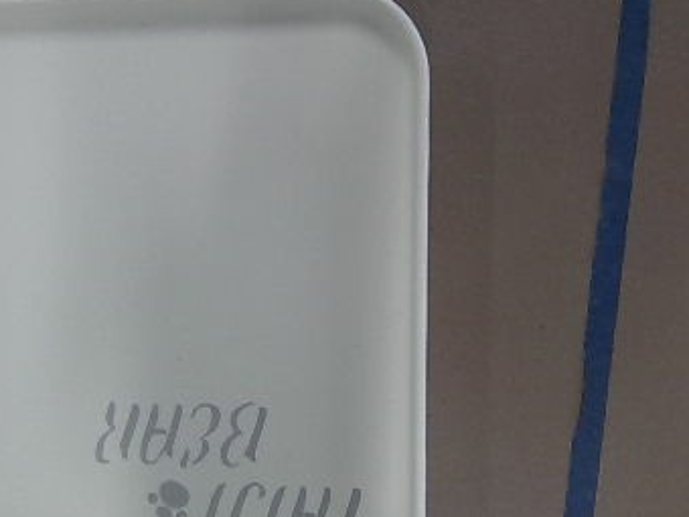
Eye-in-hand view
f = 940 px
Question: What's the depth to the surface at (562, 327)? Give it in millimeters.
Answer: 330

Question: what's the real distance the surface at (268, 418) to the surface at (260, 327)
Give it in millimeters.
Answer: 34

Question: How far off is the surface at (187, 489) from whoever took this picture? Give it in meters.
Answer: 0.345

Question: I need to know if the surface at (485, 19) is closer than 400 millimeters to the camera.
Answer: Yep

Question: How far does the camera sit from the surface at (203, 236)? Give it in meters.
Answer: 0.341

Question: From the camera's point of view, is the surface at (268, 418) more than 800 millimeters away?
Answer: Nope

